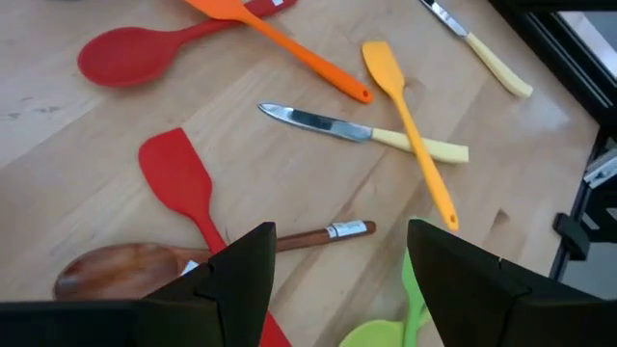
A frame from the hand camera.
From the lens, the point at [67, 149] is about 0.202 m away.
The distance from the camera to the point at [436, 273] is 0.086 m.
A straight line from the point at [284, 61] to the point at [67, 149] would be 0.181 m long.
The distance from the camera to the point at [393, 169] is 0.296 m.
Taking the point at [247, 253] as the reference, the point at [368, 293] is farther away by 0.176 m.
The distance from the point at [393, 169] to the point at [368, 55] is 0.120 m.
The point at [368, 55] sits 0.317 m from the camera.
